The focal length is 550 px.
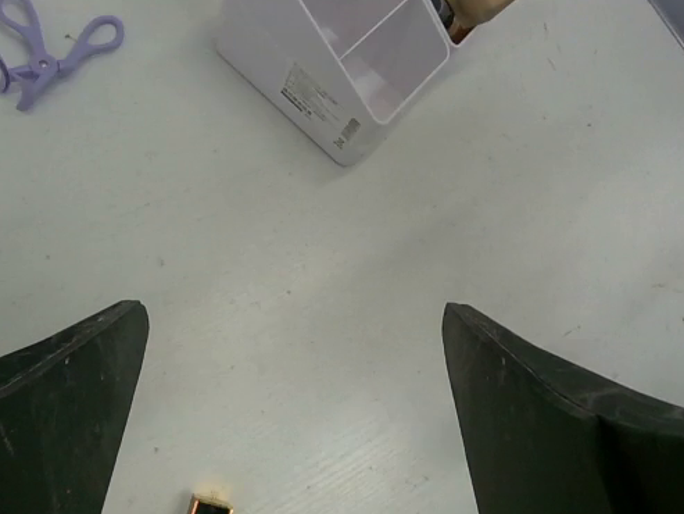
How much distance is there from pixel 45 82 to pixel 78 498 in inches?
12.96

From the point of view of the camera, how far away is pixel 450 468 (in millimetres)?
386

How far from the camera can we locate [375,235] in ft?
1.376

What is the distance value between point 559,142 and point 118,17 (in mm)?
394

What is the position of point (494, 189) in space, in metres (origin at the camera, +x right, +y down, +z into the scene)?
(0.130, -0.057, 0.471)

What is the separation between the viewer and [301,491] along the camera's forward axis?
0.348 meters

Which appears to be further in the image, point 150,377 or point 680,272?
point 680,272

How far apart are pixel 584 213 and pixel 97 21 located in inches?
17.05

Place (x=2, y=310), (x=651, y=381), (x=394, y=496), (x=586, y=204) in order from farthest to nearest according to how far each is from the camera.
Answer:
(x=586, y=204) > (x=651, y=381) > (x=394, y=496) > (x=2, y=310)

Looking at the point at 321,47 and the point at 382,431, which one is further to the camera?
the point at 382,431

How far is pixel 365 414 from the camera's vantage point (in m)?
0.376

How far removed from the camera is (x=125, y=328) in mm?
133

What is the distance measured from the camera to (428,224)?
1.438ft

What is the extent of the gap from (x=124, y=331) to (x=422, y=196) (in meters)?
0.341

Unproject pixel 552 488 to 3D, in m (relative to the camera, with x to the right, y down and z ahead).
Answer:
(0.032, 0.035, 0.084)

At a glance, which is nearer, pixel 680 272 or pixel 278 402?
pixel 278 402

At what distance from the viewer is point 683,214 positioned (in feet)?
1.772

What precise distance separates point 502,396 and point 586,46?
563 millimetres

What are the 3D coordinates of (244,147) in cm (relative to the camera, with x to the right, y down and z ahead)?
(-7.2, -8.1, 40.3)

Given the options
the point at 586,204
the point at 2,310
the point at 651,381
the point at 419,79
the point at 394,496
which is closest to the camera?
the point at 2,310

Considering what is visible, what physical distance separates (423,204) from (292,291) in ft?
0.438

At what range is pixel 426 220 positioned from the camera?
439mm

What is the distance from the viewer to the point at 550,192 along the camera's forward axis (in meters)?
0.491
